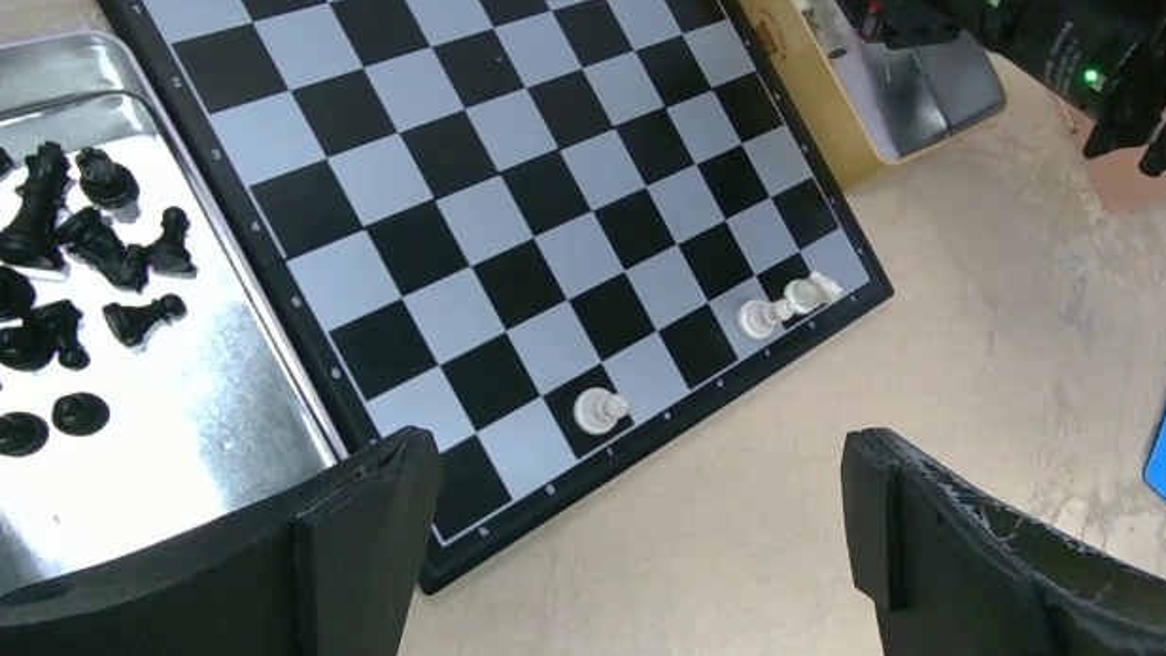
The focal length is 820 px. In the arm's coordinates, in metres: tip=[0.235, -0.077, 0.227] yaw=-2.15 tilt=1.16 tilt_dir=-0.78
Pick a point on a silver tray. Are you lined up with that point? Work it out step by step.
Silver tray: at (216, 437)
Going straight down, the gripper lands at: (448, 498)
Error right in the picture ~ -0.087 m
Error up in the picture ~ 0.020 m
Picture right, in the arm's axes = (cos(yaw), sin(yaw)) = (cos(-2.15), sin(-2.15)) = (-0.547, -0.837)
Picture up, in the arm's axes = (-sin(yaw), cos(yaw)) = (0.837, -0.547)
Move = error right * picture right + error up * picture up = -0.087 * (-0.547, -0.837) + 0.020 * (0.837, -0.547) = (0.064, 0.062) m
Goal = tip + move = (0.235, -0.077) + (0.064, 0.062) = (0.299, -0.015) m
Distance to move = sqrt(0.064**2 + 0.062**2) = 0.089 m
Lined up (within 0.02 m)? 0.089 >= 0.02, so no
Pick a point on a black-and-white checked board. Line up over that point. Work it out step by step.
Black-and-white checked board: at (494, 131)
Going straight down, the gripper lands at: (448, 498)
Error right in the picture ~ 0.003 m
Error up in the picture ~ 0.160 m
Picture right, in the arm's axes = (cos(yaw), sin(yaw)) = (cos(-2.15), sin(-2.15)) = (-0.547, -0.837)
Picture up, in the arm's axes = (-sin(yaw), cos(yaw)) = (0.837, -0.547)
Move = error right * picture right + error up * picture up = 0.003 * (-0.547, -0.837) + 0.160 * (0.837, -0.547) = (0.132, -0.090) m
Goal = tip + move = (0.235, -0.077) + (0.132, -0.090) = (0.367, -0.167) m
Distance to move = sqrt(0.132**2 + (-0.090)**2) = 0.160 m
Lined up to begin with (within 0.02 m)? 0.160 >= 0.02, so no
